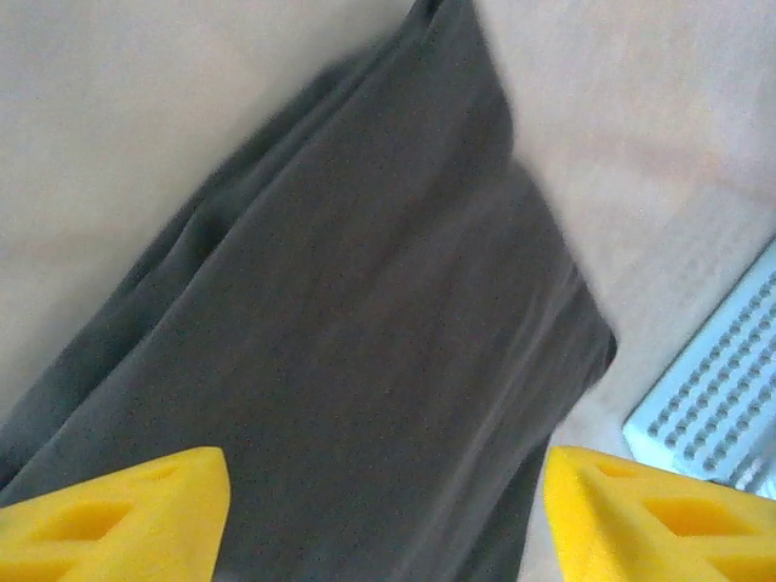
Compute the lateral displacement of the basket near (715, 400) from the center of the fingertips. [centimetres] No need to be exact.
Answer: Roughly 29 cm to the right.
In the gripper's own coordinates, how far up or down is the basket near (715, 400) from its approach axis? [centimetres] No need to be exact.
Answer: You'd move 19 cm down.
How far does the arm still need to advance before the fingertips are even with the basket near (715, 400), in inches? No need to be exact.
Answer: About 10 in.
